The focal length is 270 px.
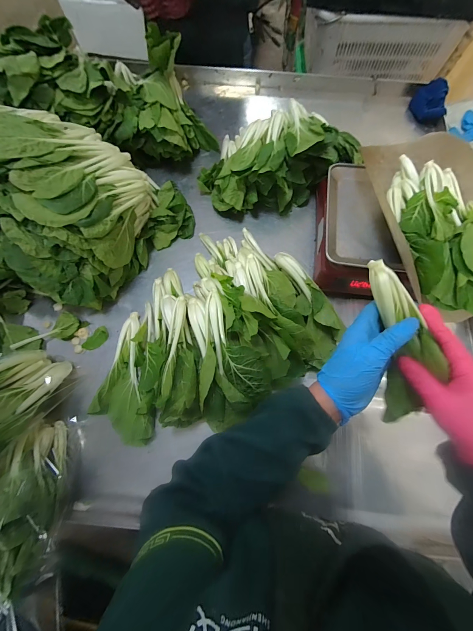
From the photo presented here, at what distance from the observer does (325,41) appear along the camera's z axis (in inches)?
38.35

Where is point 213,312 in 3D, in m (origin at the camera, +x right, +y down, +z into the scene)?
(-0.042, -0.006, 0.514)

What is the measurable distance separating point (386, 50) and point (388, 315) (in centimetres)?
130.3

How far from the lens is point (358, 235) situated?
52.8 cm

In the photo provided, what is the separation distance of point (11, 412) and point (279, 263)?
0.555m

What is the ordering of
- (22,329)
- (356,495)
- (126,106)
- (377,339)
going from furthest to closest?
1. (126,106)
2. (22,329)
3. (356,495)
4. (377,339)

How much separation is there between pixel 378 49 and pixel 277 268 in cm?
107.9

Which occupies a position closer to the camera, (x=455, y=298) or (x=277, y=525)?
(x=277, y=525)

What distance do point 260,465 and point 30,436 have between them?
41.7cm

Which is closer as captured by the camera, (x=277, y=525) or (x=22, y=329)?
(x=277, y=525)

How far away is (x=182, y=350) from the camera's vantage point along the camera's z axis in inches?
20.35

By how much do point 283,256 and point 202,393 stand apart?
13.59 inches

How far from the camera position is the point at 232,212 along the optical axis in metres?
0.671

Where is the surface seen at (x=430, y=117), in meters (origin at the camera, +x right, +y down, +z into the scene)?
(0.540, -0.547, 0.723)

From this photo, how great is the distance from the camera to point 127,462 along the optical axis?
0.501 metres

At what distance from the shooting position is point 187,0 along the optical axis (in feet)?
2.192

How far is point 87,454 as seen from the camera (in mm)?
526

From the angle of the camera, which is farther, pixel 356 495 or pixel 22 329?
pixel 22 329

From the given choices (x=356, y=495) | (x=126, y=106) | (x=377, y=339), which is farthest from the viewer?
(x=126, y=106)

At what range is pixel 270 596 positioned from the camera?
0.204m

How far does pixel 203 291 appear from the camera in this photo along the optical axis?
56.4cm

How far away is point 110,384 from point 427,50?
5.115 feet

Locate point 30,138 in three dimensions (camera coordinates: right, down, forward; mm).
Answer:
(-378, -325, 515)
